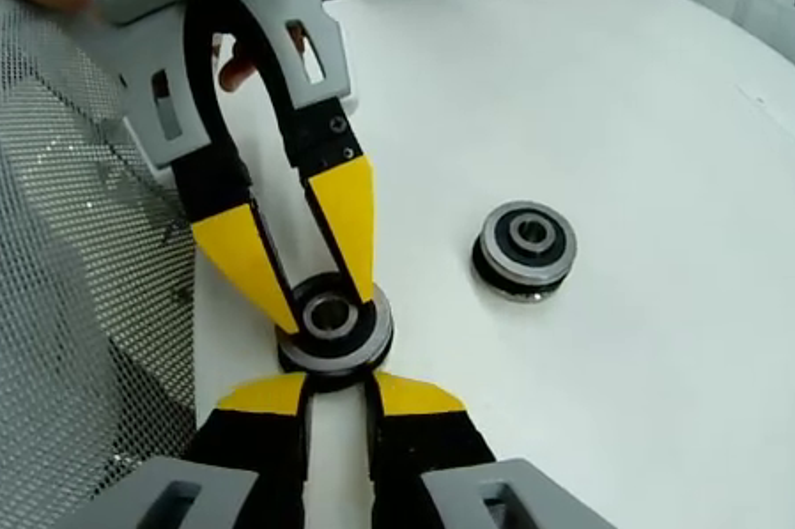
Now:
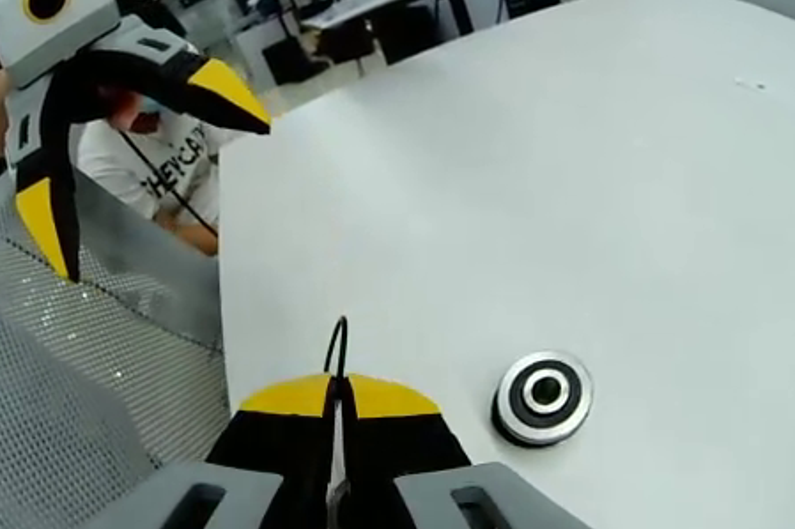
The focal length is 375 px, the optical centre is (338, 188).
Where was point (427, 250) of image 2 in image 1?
[422, 117]
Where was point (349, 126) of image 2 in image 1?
[361, 22]
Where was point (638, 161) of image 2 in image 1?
[630, 103]
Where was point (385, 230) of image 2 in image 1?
[383, 97]
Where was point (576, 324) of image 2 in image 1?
[559, 201]
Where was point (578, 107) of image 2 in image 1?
[582, 52]
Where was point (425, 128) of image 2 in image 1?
[435, 34]
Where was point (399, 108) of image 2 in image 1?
[412, 17]
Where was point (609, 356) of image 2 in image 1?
[590, 236]
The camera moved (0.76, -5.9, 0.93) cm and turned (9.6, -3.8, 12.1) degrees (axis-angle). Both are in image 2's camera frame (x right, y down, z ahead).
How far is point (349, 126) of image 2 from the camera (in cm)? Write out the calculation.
Match in image 1: (361, 22)
Lens distortion: too large to triangulate
Depth ~ 43.3 cm
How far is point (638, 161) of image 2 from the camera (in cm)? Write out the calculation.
Match in image 1: (630, 103)
Lens distortion: too large to triangulate
Depth ~ 21.4 cm
